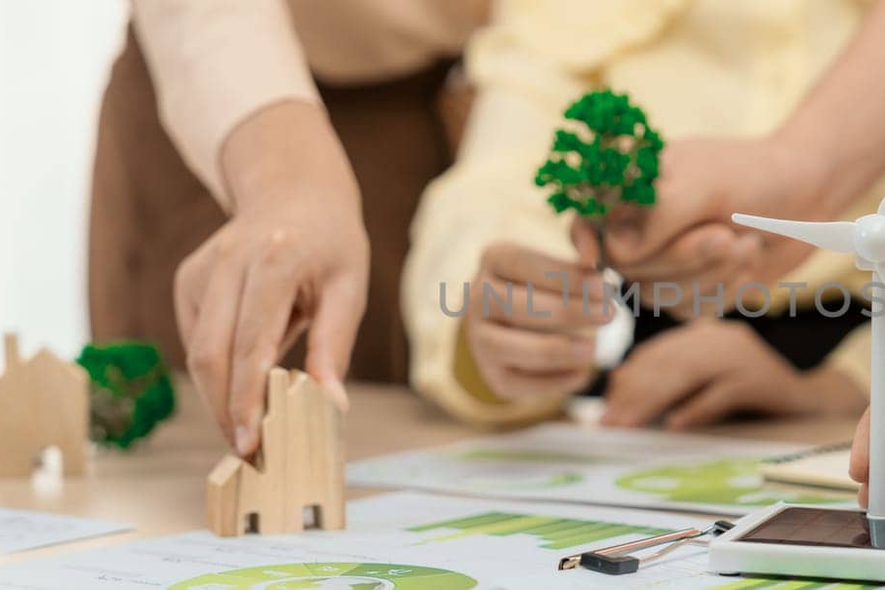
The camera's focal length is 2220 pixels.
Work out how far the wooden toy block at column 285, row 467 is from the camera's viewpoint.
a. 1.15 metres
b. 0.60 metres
a.

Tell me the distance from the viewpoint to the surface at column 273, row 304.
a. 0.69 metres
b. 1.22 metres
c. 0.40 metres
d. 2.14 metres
b.

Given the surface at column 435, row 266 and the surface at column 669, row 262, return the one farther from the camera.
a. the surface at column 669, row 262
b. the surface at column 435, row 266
b.

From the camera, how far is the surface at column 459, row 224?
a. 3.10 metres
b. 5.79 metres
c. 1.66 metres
c.

